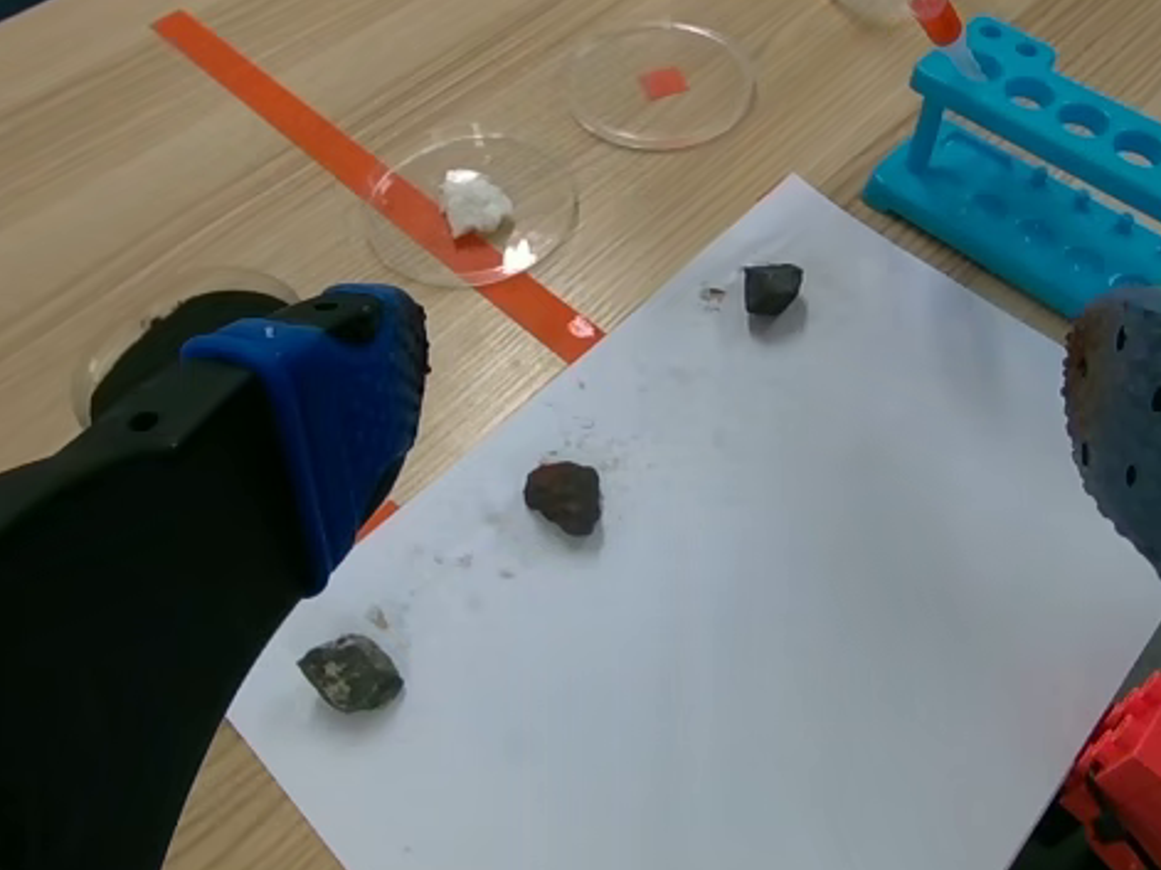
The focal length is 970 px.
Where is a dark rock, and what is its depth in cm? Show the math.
Location: (351, 671)
Opposite edges: (323, 644), (384, 705)
Span in the image = sqrt((384 - 323)^2 + (705 - 644)^2) = 86 px
Real span ≈ 2.7 cm
Distance from the camera = focal length * real span / span in the image = 970 * 2.7 / 86 = 30.5 cm
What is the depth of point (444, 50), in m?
0.490
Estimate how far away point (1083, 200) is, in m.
0.402
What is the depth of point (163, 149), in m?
0.447
